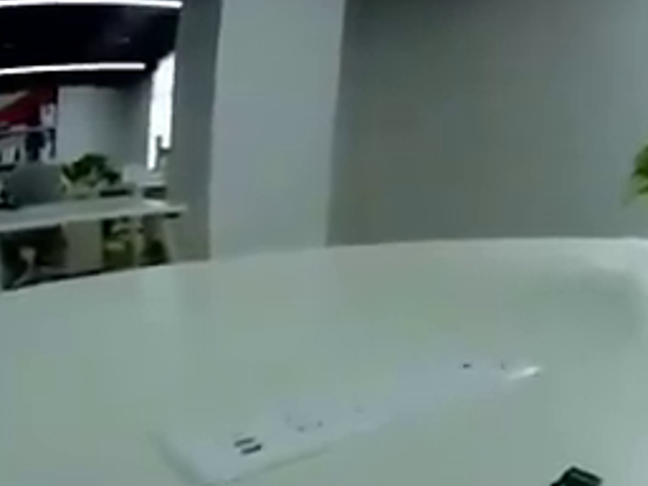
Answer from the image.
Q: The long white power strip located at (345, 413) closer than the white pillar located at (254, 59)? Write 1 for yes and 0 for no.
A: 1
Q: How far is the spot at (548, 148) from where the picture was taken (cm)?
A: 246.2 cm.
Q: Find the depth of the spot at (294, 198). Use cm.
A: 272.9 cm.
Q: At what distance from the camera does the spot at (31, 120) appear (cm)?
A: 554.4 cm.
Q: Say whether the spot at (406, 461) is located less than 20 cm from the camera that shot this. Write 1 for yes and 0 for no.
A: 0
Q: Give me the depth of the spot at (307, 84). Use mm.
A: 2654 mm.
